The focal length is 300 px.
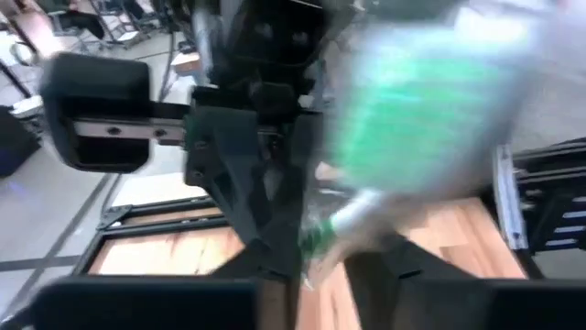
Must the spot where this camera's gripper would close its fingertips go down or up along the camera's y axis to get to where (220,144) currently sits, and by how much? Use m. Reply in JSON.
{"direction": "up", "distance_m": 0.030}

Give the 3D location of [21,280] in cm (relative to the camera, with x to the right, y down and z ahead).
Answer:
(-170.7, 70.7, 183.2)

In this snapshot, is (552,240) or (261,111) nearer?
(261,111)

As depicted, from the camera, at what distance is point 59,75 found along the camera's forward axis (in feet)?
0.40

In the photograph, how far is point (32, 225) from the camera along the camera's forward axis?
2230 millimetres

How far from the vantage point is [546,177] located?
48.9 centimetres

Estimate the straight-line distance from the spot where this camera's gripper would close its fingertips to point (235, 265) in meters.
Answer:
0.05

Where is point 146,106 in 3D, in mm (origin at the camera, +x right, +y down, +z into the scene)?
(-73, -30, 145)

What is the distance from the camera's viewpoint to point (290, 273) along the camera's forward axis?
62 millimetres

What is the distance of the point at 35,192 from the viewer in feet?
8.47

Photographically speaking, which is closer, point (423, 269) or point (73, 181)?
point (423, 269)

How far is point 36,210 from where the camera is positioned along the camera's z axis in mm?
2376

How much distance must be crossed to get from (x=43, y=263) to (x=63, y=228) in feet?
0.97

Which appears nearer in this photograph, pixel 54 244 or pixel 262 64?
pixel 262 64

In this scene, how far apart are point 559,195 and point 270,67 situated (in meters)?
0.58

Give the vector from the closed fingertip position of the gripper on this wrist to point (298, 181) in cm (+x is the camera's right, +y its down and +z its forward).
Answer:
(-0.8, -1.2, 3.8)

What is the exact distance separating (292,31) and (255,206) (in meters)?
0.09

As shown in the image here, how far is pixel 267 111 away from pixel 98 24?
5.48 m

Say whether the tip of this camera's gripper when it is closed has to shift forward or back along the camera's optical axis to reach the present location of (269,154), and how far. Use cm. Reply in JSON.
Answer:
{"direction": "forward", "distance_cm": 6.9}

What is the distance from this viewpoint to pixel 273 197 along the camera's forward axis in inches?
6.16

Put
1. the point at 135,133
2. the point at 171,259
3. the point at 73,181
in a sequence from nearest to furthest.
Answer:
the point at 135,133, the point at 171,259, the point at 73,181

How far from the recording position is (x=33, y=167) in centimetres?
295.6

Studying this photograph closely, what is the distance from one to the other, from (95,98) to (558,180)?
63.3cm

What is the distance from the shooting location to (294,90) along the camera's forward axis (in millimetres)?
167

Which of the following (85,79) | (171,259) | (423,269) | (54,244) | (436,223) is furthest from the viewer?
(54,244)

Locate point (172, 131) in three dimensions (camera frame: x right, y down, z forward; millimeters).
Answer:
(-64, -19, 154)

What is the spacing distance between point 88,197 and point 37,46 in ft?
9.28
